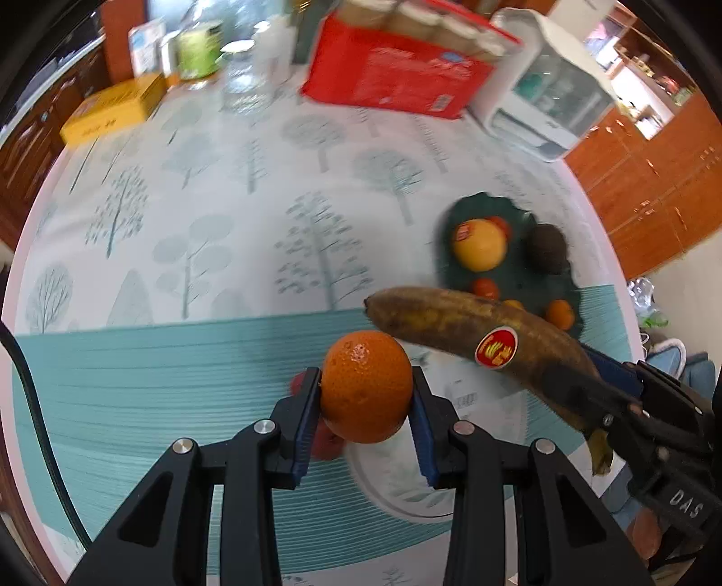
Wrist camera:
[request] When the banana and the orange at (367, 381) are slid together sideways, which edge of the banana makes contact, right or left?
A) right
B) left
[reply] B) left
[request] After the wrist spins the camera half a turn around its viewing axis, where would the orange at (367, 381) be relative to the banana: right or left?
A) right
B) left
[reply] A) right
